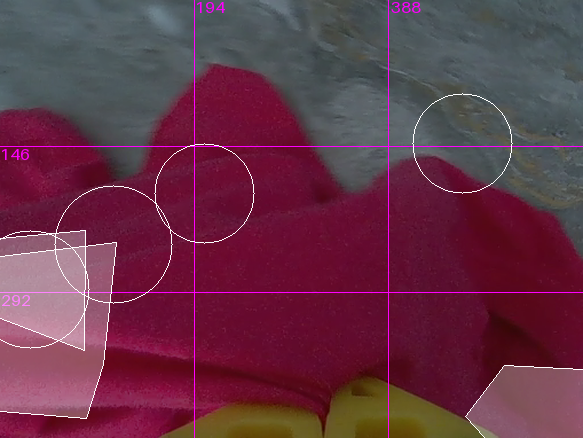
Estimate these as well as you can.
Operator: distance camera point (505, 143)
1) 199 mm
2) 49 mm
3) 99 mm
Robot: 1
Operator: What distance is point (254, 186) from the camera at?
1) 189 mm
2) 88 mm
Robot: 1
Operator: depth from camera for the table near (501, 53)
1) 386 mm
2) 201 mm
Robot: 2
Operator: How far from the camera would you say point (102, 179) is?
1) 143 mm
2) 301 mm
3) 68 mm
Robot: 2
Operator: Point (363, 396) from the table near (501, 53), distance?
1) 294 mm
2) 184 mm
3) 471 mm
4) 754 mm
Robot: 2
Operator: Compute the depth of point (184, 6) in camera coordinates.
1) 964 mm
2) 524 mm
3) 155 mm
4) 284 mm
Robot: 4
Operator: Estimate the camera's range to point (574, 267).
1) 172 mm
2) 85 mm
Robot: 1
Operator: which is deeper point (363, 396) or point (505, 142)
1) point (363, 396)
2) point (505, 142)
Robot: 2
